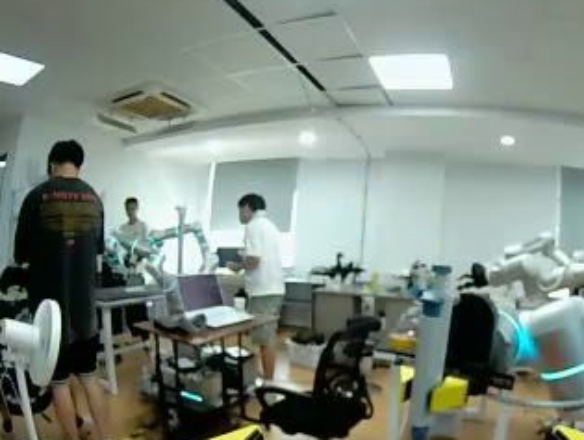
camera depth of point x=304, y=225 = 5.564 m
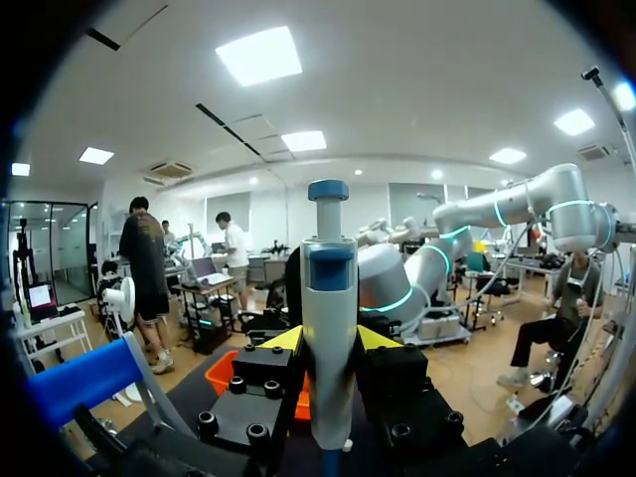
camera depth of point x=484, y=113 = 1.611 m
